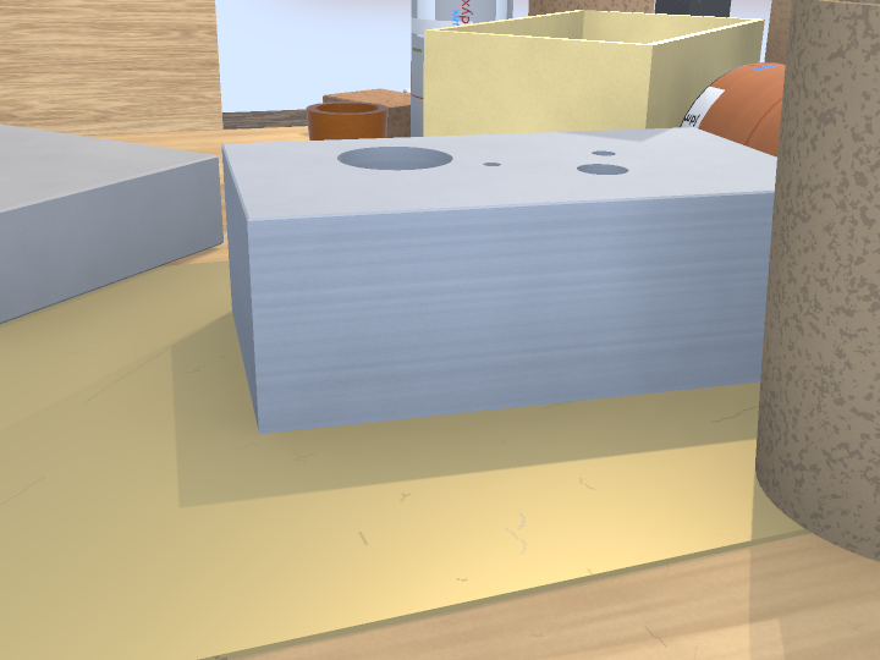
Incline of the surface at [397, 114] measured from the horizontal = 90 deg
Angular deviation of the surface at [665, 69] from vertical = 0 deg
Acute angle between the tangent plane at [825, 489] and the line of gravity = 4 deg
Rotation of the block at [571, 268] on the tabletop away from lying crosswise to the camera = 15 deg
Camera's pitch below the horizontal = 21 deg
